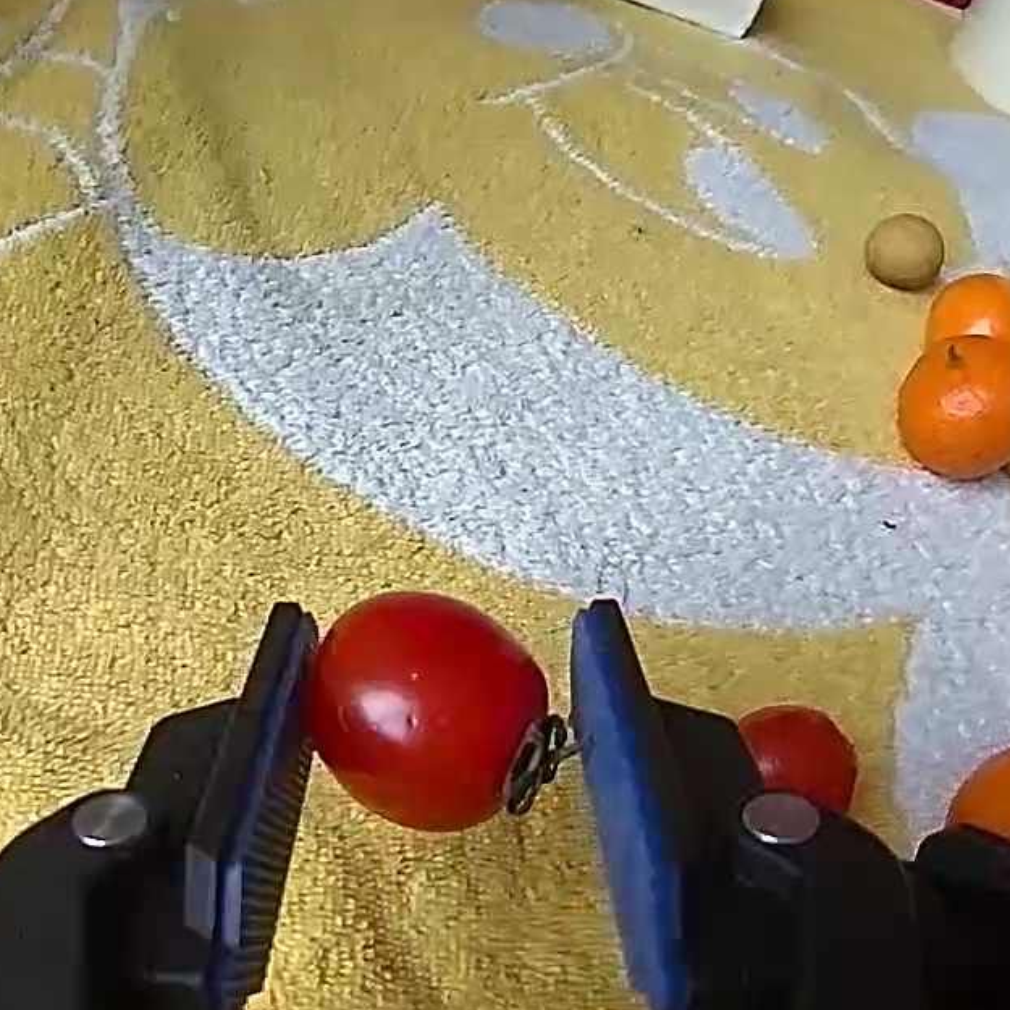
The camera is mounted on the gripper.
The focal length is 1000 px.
What sign is the yellow towel @ (81, 277)'s horizontal offset from centre if rightward counts as positive, negative or positive? -> Negative
Seen from the camera, in which direction would pushing the red tomato @ (422, 698) sideways first bring it nearer to the orange @ (970, 393): right or left? -> Right
For an observer opposite the camera and looking at it, does the red tomato @ (422, 698) appear to the right of the orange @ (970, 393)? -> Yes
If two balls were rolled at equal speed straight from the camera, one to the orange @ (970, 393) and one to the red tomato @ (422, 698), which object would be hit first, the orange @ (970, 393) or the red tomato @ (422, 698)? -> The red tomato
